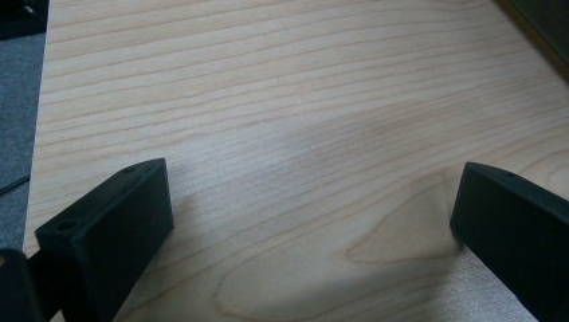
As the crow flies, the surface at 342,275 to the surface at 405,258 is 21mm.
As the crow flies, the surface at 479,189 to the surface at 464,247 is 29mm.
As the crow flies, the surface at 180,209 to the surface at 532,226 is 97mm.
Measured from the camera, the surface at 464,247 is 95mm away.
From the camera's viewpoint, the farther of the surface at 517,26 and the surface at 479,189 is the surface at 517,26.
